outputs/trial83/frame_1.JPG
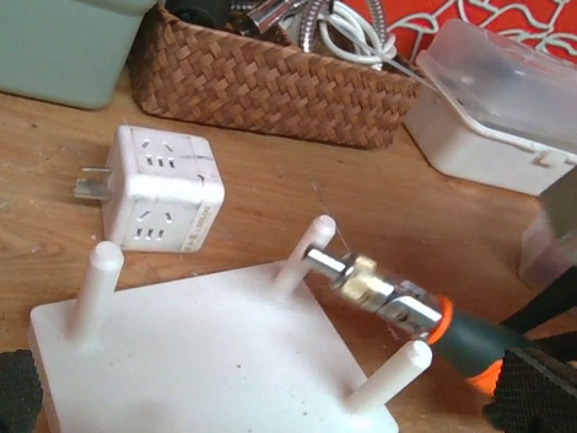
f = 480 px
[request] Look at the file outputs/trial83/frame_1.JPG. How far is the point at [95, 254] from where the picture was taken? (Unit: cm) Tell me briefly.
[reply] Maybe 17.9cm.
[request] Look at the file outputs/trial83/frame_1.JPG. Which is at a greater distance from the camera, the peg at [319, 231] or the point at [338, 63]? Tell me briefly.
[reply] The point at [338, 63] sits farther back.
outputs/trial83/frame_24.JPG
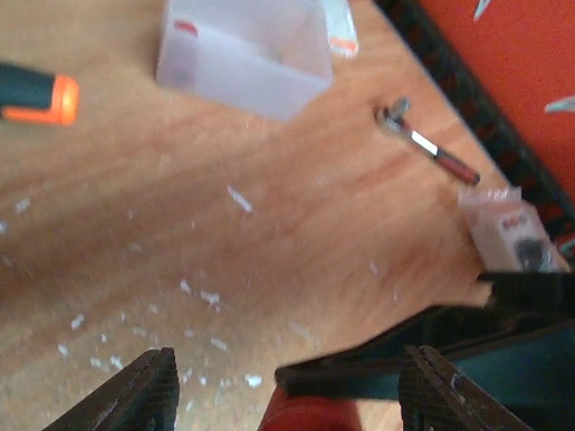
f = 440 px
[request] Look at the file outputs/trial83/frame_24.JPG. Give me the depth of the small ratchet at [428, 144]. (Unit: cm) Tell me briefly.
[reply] About 51.5cm from the camera.
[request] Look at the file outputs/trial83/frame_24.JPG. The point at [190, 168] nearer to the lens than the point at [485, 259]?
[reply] Yep
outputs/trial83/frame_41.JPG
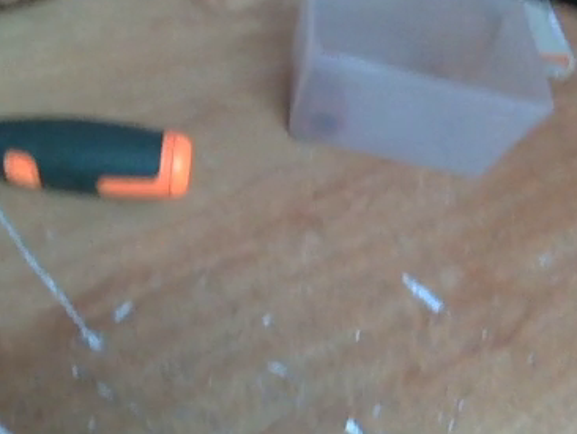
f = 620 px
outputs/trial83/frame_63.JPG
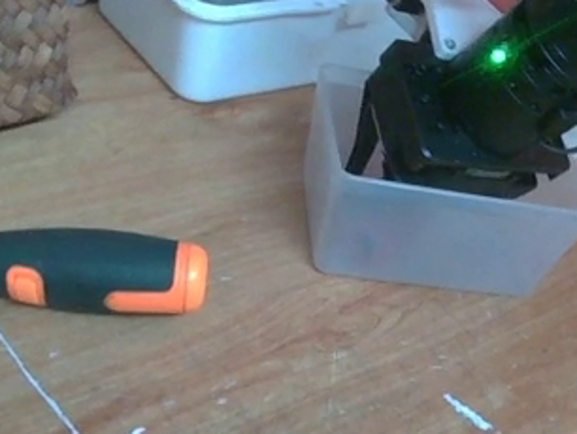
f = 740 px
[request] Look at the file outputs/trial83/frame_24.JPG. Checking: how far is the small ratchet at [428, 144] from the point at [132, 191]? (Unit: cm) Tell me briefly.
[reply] Looks like 34.8cm.
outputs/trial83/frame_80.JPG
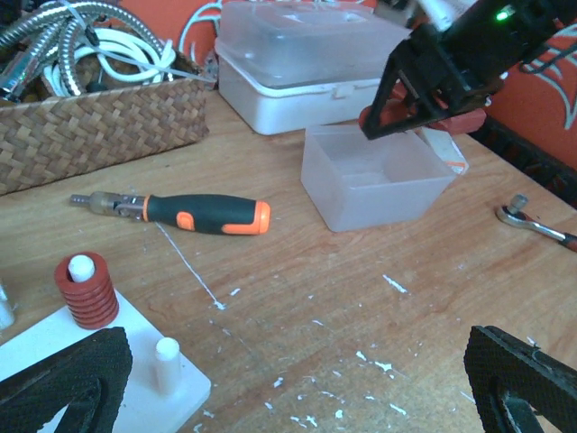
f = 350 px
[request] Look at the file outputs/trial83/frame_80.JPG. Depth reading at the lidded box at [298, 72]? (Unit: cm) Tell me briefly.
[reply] Around 44.7cm.
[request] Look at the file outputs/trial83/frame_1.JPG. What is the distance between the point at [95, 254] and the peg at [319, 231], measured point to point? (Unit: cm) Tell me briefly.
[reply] Around 12.0cm.
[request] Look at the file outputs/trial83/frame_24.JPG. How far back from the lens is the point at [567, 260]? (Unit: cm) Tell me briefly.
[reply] It's roughly 64.2cm from the lens.
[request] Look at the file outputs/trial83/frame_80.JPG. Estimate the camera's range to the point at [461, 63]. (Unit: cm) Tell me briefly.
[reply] The depth is 26.3cm.
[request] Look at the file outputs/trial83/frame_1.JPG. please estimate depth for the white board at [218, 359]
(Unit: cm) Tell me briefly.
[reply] The depth is 24.1cm.
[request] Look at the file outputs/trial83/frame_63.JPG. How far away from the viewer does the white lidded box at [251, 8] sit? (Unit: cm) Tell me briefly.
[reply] Depth: 46.2cm.
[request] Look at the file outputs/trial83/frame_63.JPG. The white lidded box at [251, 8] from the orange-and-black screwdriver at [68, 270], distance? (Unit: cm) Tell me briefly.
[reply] Somewhere around 21.6cm.
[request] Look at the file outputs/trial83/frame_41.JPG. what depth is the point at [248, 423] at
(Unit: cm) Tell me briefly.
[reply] Looks like 26.7cm.
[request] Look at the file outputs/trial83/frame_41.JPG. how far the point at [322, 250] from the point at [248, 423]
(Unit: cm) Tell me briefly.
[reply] I'd say 10.6cm.
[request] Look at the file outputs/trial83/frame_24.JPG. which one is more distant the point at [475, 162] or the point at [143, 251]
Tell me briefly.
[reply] The point at [475, 162] is the farther one.
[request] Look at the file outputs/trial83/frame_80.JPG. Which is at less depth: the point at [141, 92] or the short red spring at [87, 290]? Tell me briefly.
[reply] That would be the short red spring at [87, 290].
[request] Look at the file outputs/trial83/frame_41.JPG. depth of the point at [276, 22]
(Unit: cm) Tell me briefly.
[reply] The camera is 44.5cm from the point at [276, 22].
